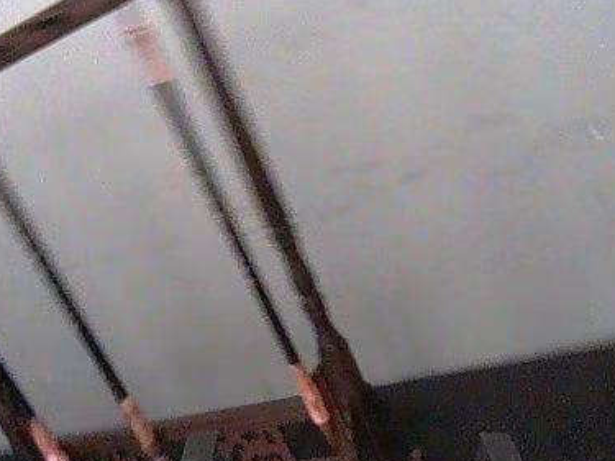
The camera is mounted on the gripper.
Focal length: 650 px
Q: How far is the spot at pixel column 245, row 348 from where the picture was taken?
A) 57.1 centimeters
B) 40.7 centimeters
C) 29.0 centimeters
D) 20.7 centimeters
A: A
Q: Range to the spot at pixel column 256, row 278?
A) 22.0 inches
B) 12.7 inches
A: B
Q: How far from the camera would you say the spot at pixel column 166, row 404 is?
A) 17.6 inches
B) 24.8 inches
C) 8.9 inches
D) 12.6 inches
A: B
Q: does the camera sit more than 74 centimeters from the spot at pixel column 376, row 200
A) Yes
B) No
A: B
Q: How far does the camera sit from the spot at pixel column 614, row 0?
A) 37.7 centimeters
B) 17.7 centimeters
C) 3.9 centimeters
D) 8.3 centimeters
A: A
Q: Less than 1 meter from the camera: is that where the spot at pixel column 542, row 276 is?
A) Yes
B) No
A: A
